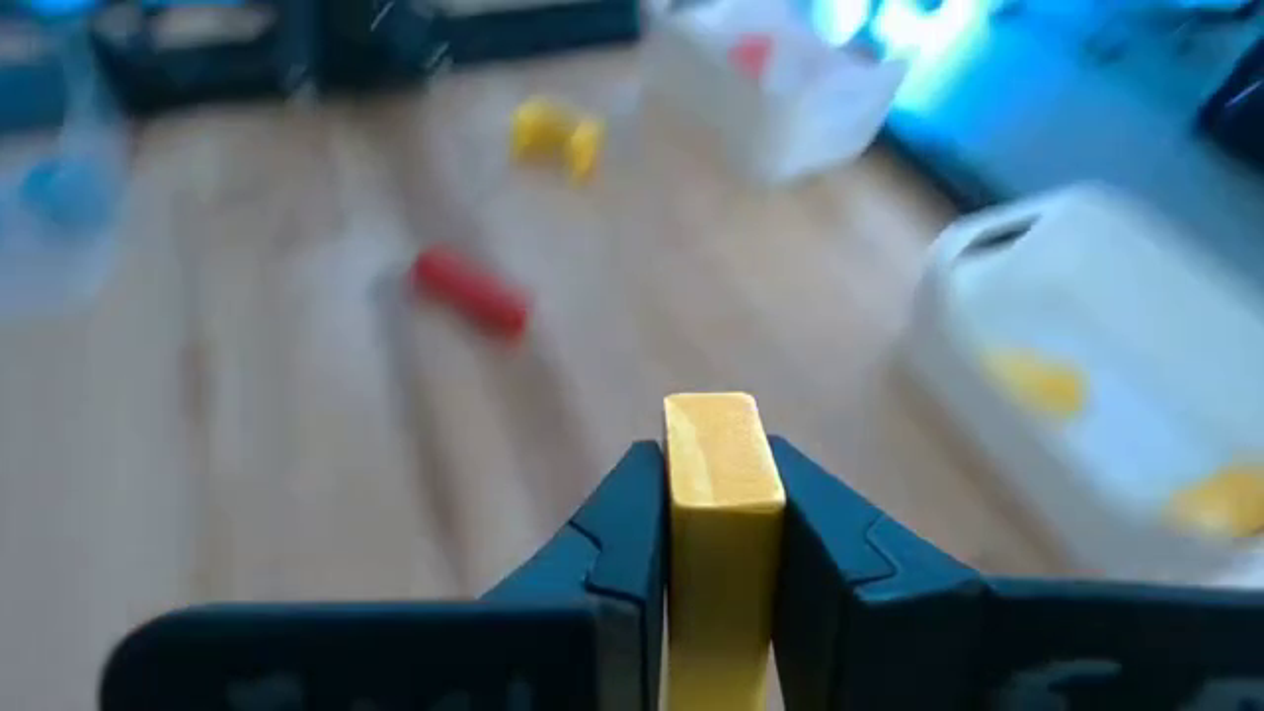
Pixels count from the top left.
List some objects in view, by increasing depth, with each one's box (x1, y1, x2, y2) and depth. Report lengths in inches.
blue object: [20, 156, 113, 239], 13.8 in
yellow object: [986, 350, 1088, 421], 14.4 in
red object: [411, 247, 529, 340], 15.1 in
white plastic bin: [901, 186, 1264, 585], 16.0 in
white box: [644, 0, 907, 184], 17.1 in
clear plastic container: [0, 0, 126, 318], 17.4 in
yellow object: [565, 118, 604, 182], 17.9 in
yellow plastic toy: [512, 97, 604, 184], 18.6 in
red object: [729, 34, 774, 81], 21.5 in

